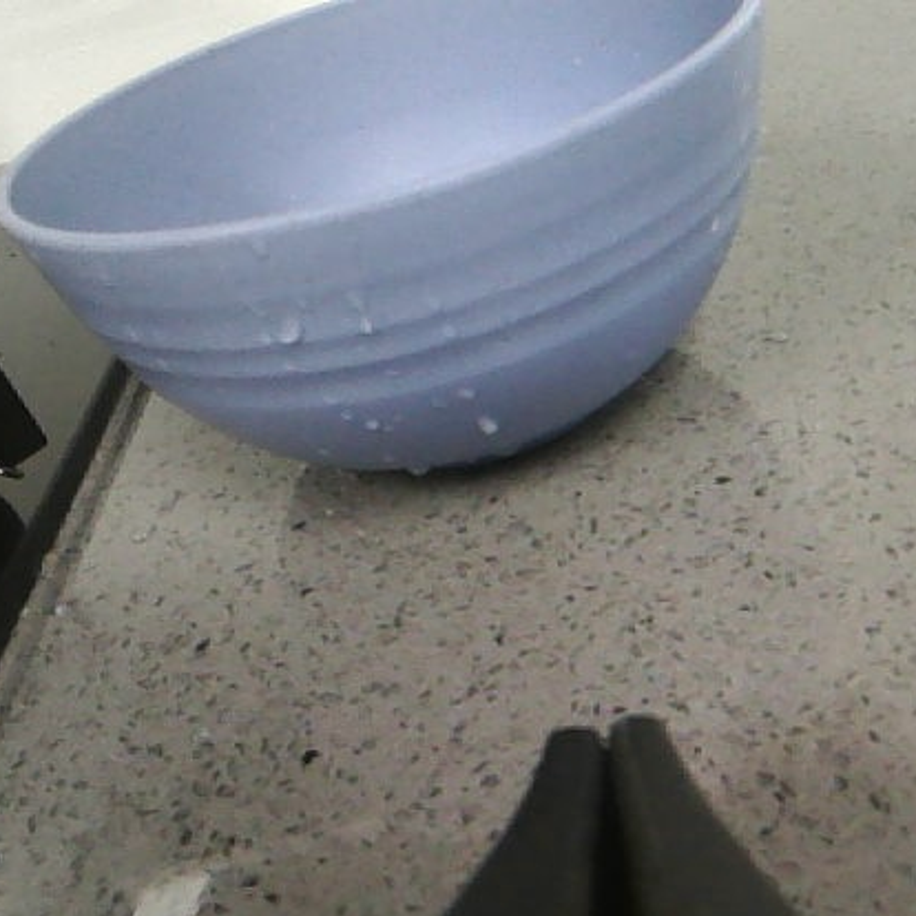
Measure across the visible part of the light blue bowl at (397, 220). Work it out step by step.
Real size: about 12.1 cm
Opposite edges: (12, 235), (733, 235)
Size in the image = 733 - 12 = 721 px
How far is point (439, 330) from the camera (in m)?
0.17
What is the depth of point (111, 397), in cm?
29.1
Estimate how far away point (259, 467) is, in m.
0.25
